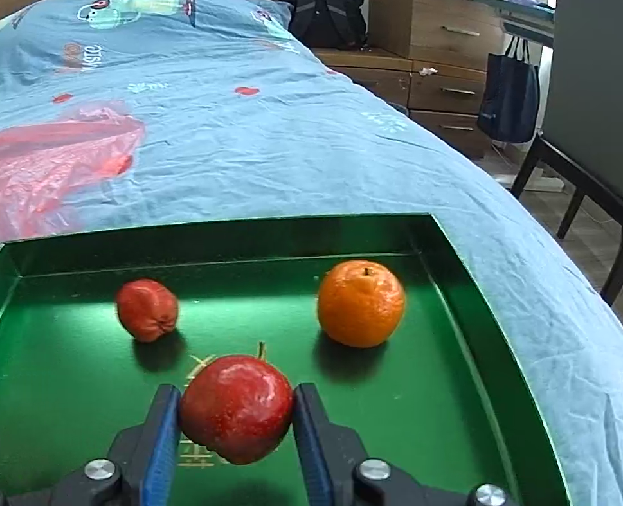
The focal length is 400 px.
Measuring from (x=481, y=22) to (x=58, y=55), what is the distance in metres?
1.550

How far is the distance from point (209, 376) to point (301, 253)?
15.9 cm

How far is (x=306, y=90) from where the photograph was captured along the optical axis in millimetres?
620

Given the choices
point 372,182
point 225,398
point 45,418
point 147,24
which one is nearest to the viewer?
point 225,398

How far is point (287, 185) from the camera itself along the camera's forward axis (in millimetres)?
331

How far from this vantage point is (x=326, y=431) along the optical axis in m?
0.093

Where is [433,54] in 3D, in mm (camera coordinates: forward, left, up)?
(1399, -516, 790)

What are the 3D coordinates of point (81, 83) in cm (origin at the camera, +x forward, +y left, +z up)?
(69.4, 47.3, 38.3)

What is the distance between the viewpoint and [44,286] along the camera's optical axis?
22.6cm

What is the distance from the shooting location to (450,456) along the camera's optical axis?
159 mm

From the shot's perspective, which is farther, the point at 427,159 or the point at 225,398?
the point at 427,159

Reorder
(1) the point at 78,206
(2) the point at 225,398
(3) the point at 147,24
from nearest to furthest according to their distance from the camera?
(2) the point at 225,398, (1) the point at 78,206, (3) the point at 147,24

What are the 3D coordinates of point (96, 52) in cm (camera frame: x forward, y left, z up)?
(86.6, 55.1, 57.1)

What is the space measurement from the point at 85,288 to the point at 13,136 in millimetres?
363

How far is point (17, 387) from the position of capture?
0.535 feet

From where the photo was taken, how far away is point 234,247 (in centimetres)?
24.9

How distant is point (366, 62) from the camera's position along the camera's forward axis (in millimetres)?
1375

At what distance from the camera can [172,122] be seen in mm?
464

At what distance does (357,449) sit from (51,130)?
528 millimetres

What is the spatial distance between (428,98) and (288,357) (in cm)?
156.1

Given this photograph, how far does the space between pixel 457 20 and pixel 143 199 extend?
1554 mm

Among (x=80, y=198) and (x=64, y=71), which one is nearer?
(x=80, y=198)

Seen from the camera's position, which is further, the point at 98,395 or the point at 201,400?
the point at 98,395
